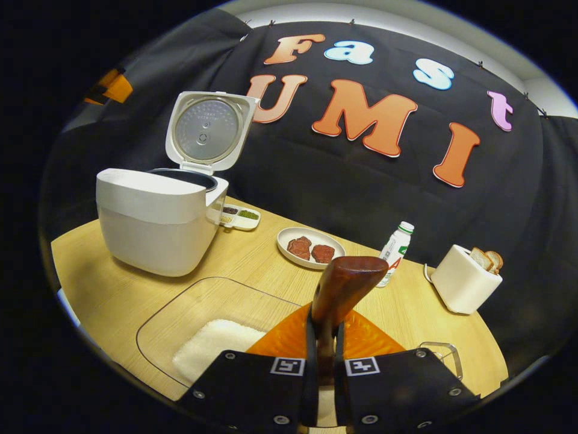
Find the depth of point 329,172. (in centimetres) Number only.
72.9

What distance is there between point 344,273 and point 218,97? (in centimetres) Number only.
51.2

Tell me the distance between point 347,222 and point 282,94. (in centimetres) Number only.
69.9

